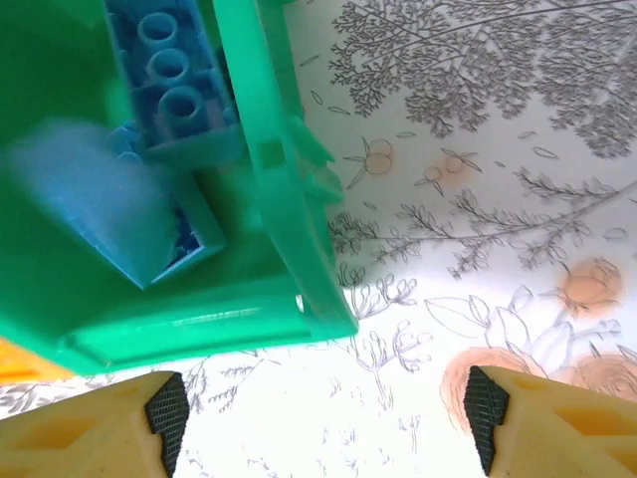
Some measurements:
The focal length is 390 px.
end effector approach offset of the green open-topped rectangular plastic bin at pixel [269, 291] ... 4.3 centimetres.
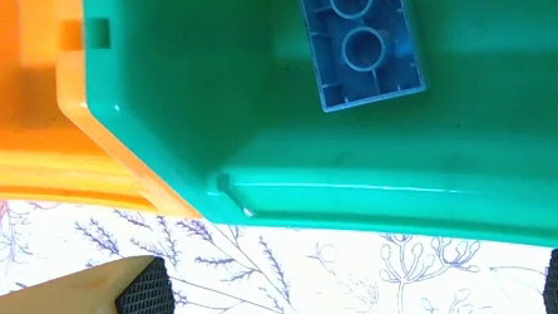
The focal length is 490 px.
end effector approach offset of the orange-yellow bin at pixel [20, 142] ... 7.8 centimetres.
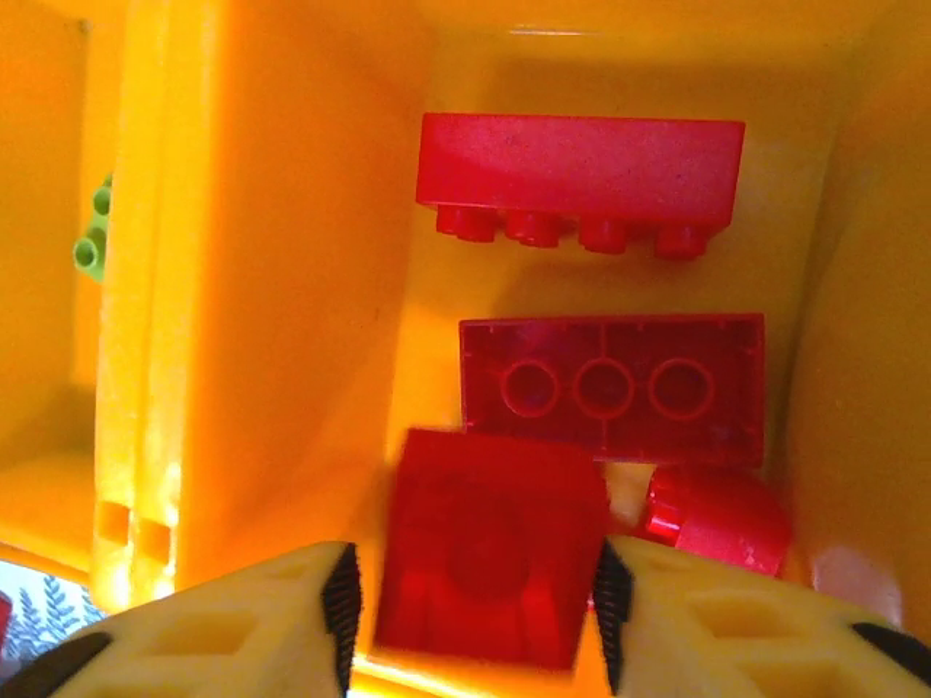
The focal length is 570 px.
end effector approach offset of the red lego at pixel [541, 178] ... 4.7 centimetres.
